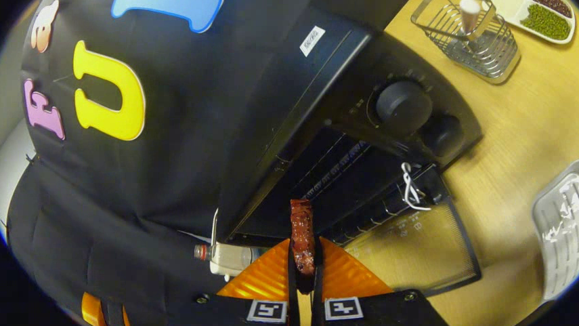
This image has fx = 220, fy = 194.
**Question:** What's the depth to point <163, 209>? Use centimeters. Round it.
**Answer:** It's roughly 78 centimeters from the lens.

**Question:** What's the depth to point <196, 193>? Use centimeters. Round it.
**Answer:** It's roughly 71 centimeters from the lens.

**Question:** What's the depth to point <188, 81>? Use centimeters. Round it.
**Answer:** It's roughly 44 centimeters from the lens.

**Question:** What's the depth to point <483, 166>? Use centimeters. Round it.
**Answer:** It's roughly 16 centimeters from the lens.

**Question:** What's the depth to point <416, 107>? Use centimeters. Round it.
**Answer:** It's roughly 12 centimeters from the lens.

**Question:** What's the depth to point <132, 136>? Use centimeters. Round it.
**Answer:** It's roughly 52 centimeters from the lens.

